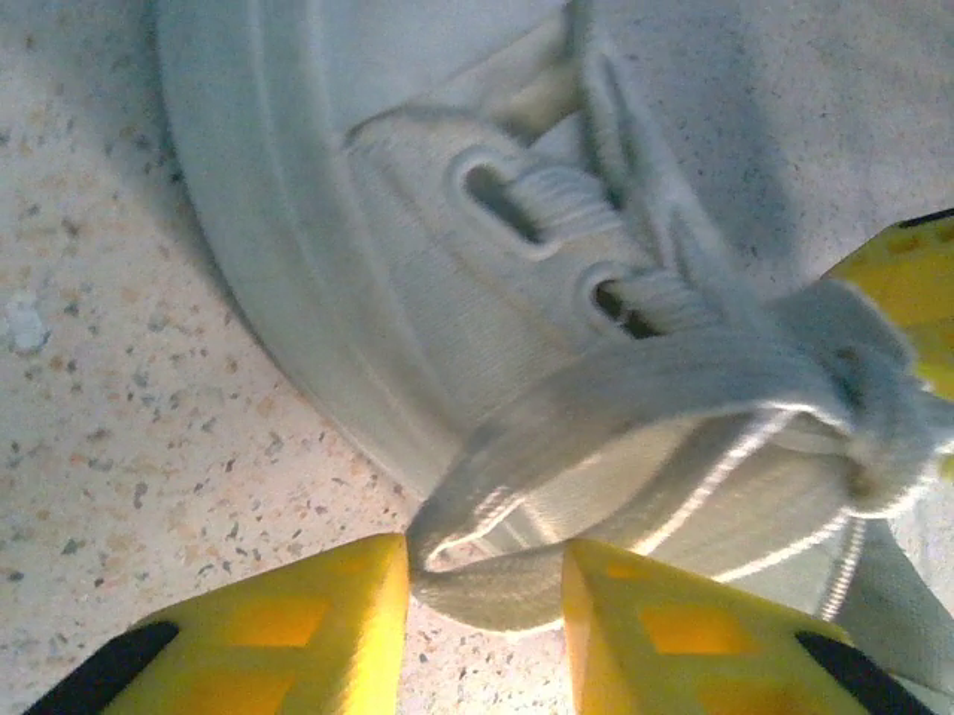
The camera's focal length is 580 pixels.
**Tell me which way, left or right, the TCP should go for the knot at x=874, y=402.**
right

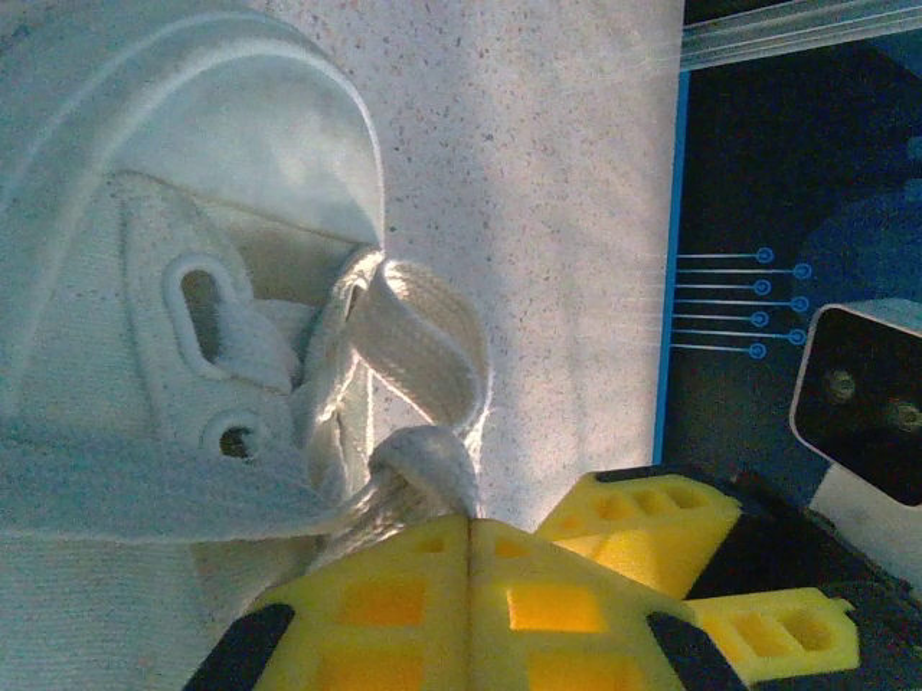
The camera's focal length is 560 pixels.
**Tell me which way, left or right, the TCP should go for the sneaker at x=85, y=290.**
left

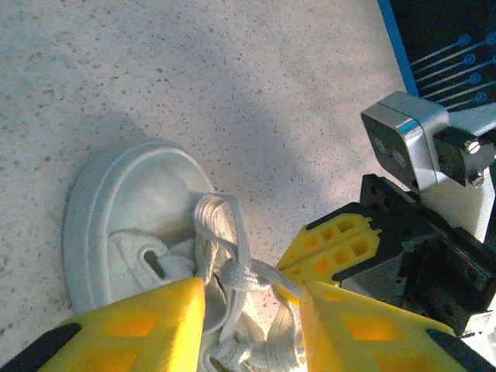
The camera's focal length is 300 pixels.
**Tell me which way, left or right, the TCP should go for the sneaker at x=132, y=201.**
left

